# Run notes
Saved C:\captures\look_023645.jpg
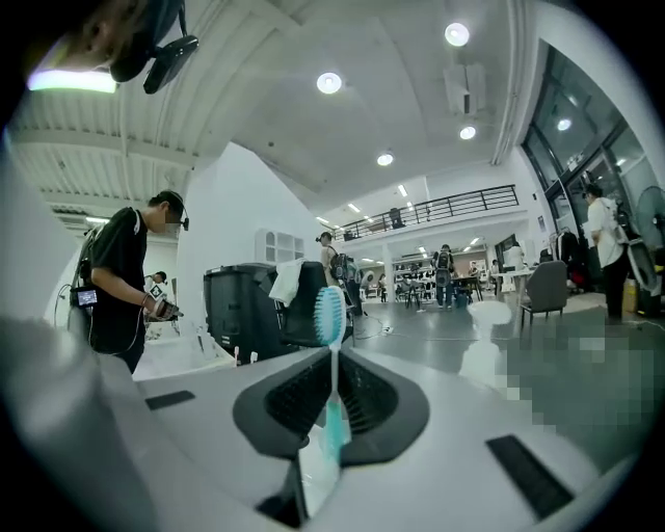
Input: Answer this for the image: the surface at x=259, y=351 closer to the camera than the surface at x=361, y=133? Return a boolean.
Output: true
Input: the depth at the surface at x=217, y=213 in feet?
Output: around 6.2ft
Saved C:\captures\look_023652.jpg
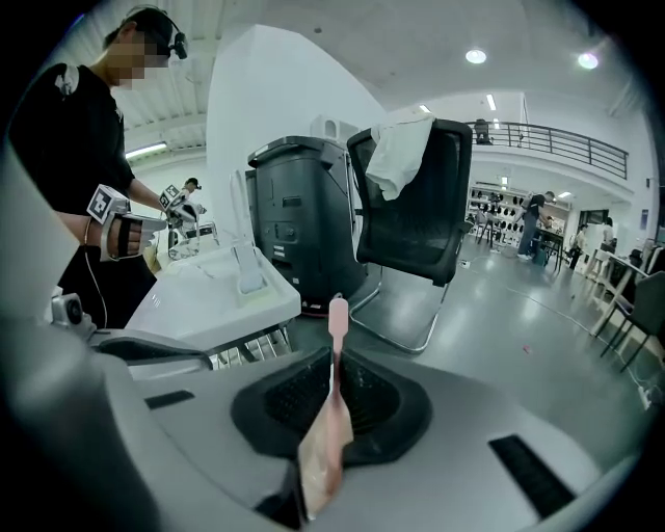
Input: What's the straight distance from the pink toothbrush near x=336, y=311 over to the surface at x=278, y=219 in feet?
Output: around 2.8ft
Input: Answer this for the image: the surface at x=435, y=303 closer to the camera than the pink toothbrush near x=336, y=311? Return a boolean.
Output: false
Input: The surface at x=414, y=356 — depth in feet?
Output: around 2.4ft
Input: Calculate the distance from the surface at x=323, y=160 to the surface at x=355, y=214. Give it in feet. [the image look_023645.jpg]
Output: around 9.0ft
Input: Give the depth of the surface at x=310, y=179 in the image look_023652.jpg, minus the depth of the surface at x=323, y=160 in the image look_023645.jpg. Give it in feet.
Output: -14.3ft
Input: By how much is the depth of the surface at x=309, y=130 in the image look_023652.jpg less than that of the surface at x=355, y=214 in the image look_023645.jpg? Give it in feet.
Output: 17.2ft
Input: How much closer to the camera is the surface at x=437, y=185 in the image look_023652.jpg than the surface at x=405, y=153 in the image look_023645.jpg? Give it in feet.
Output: 13.0ft
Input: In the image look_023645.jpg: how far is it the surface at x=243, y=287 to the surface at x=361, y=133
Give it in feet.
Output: around 18.0ft
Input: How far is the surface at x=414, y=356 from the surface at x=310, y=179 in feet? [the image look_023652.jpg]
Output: around 3.5ft
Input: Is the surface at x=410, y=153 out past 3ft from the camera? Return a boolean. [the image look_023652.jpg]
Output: false
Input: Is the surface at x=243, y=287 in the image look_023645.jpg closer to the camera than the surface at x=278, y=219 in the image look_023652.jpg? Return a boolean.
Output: false
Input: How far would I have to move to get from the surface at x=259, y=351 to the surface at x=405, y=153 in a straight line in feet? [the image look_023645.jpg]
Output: around 21.3ft
